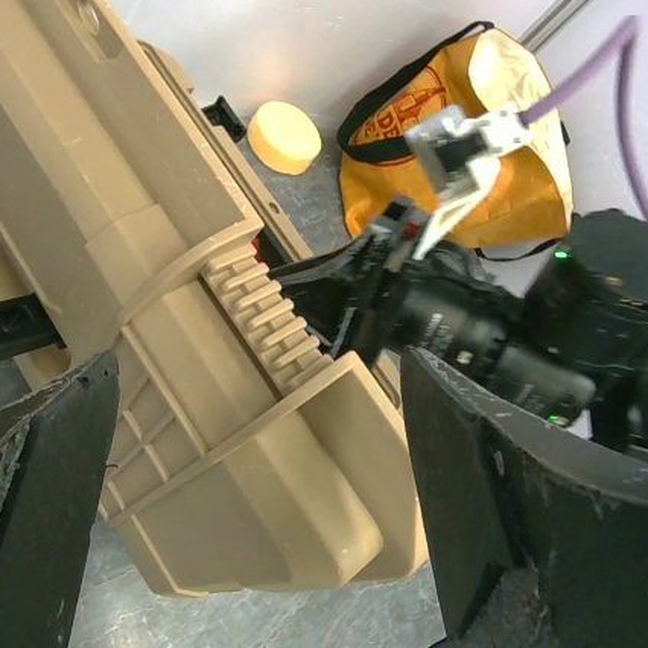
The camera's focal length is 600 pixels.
Projected onto the approach axis, the distance from the fingertips to the toolbox at (212, 359) comes to 1 in.
In this image, the toolbox at (212, 359) sits on the gripper's left.
